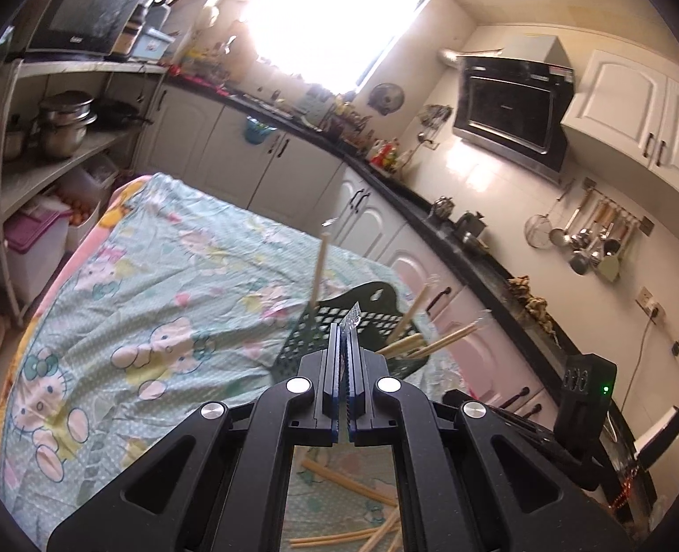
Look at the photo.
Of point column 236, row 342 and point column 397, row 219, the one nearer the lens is point column 236, row 342.
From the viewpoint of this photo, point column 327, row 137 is 71.5 inches away.
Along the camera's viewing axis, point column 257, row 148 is 56.3 inches out.
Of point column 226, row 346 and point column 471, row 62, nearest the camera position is point column 226, row 346.
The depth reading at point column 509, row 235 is 46.5 inches.
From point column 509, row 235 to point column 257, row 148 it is 58.1 inches.
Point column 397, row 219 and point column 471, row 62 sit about 47.2 inches from each other.
